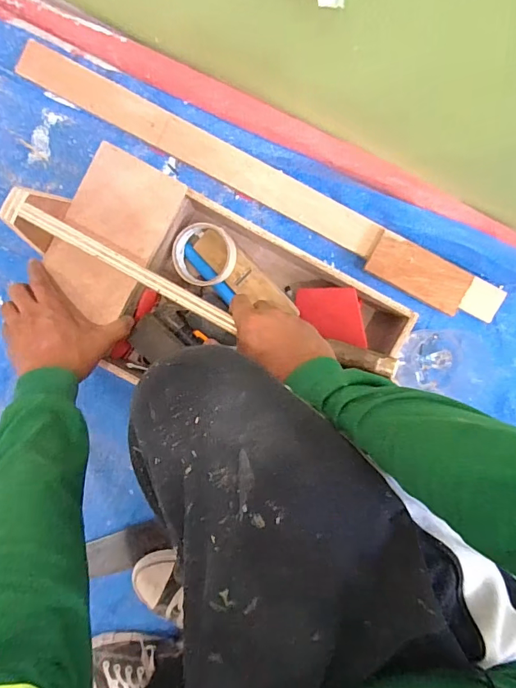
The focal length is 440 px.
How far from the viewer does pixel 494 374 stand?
68.2 cm

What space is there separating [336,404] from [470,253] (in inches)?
15.92

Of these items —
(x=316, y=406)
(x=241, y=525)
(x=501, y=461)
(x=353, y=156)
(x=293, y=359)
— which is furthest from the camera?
(x=353, y=156)

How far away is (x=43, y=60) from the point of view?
24.61 inches

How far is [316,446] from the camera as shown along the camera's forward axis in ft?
1.180

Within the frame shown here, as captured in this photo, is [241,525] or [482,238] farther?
[482,238]

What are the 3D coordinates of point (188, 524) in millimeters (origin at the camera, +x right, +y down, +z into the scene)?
(-53, 137, 336)

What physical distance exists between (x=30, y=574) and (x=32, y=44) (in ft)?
2.210

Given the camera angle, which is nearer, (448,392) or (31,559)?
(31,559)

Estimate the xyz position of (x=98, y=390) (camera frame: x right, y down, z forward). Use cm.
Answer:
(-24.9, 7.2, 69.4)

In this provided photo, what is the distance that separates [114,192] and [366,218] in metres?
0.355

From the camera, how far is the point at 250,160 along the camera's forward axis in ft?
2.102

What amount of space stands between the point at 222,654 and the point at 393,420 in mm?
213

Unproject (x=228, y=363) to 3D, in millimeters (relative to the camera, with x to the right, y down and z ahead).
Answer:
(-23, 15, 346)

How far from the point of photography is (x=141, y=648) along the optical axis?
25.80 inches

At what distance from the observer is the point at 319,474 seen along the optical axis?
1.171 ft

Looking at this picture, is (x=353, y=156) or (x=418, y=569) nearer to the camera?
(x=418, y=569)

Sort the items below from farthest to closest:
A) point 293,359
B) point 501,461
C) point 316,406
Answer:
point 293,359, point 316,406, point 501,461

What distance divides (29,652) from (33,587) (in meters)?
0.042

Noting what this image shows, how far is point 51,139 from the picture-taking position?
0.653m

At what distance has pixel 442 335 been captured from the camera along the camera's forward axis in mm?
679

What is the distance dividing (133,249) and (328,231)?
0.283 m

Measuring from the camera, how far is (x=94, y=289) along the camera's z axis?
0.570 meters
